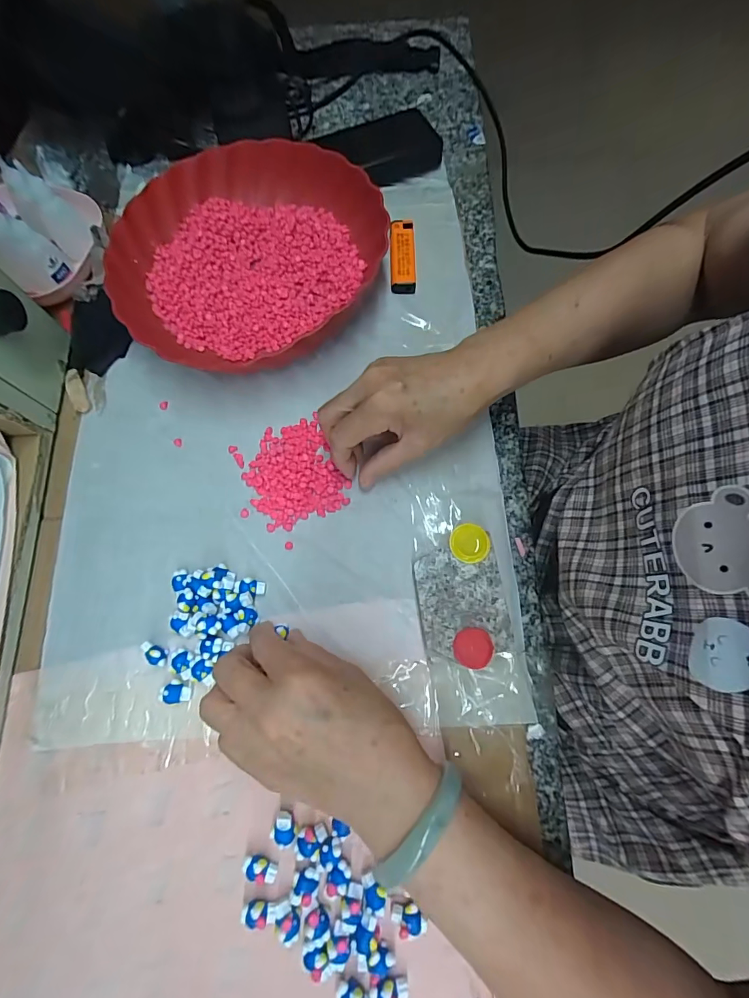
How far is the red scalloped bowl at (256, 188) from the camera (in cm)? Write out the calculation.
Endpoints: (104, 252), (387, 252)
True size: about 25.6 cm
Size in the image = 387 - 104 = 283 px
Focal length: about 420 px
Distance = focal length * true size / size in the image = 420 * 25.6 / 283 = 38.0 cm
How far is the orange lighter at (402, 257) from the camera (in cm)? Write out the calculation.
Endpoints: (401, 220), (403, 294)
True size: about 7.0 cm
Size in the image = sqrt((403 - 401)^2 + (294 - 220)^2) = 74 px
Distance = focal length * true size / size in the image = 420 * 7.0 / 74 = 39.7 cm
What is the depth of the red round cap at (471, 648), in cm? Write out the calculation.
Endpoints: (473, 626), (473, 670)
True size: about 2.9 cm
Size in the image = 670 - 626 = 44 px
Distance = focal length * true size / size in the image = 420 * 2.9 / 44 = 27.7 cm
